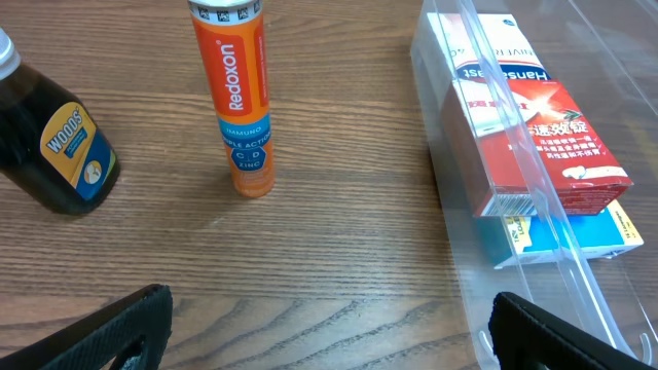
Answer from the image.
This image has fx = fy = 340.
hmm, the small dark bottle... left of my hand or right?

Aligning the TCP with the small dark bottle requires a shift to the left.

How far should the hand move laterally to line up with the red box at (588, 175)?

The lateral shift required before the jaws line up with the red box is 13.5 centimeters right.

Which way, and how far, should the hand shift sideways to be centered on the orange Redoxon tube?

The arm's lateral step to align the jaws with the orange Redoxon tube is 3.6 centimeters left.

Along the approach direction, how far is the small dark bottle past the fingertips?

Along the tool axis, the small dark bottle sits beyond the tool tip by 8.7 centimeters.

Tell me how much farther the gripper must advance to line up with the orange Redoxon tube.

The remaining forward travel before the fingers are even with the orange Redoxon tube is 6.3 centimeters.

